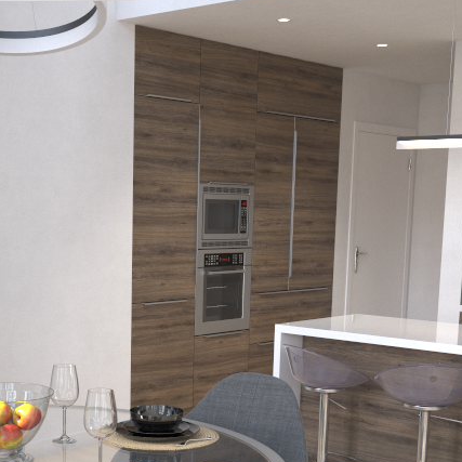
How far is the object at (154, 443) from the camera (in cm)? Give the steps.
Endpoints: (104, 439), (218, 438)
Actual size: about 33.8 cm
Size in pixels = sqrt((218 - 104)^2 + (439 - 438)^2) = 114 px
Focal length: about 960 px
Depth = focal length * actual size / size in pixels = 960 * 33.8 / 114 = 284.6 cm
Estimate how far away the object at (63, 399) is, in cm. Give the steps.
Endpoints: (64, 363), (64, 444)
Actual size: about 23.1 cm
Size in pixels = 444 - 363 = 81 px
Depth = focal length * actual size / size in pixels = 960 * 23.1 / 81 = 273.8 cm
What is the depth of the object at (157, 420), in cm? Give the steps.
Endpoints: (116, 427), (198, 427)
Actual size: about 24.3 cm
Size in pixels = 198 - 116 = 82 px
Depth = focal length * actual size / size in pixels = 960 * 24.3 / 82 = 284.5 cm
